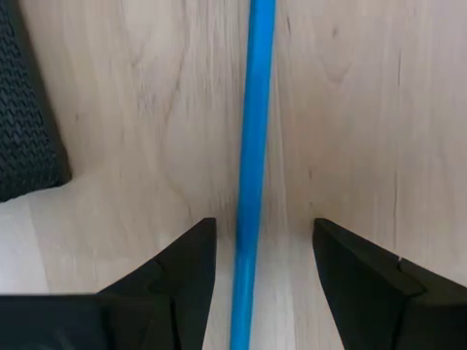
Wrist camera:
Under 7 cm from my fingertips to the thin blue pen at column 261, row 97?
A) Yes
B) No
A
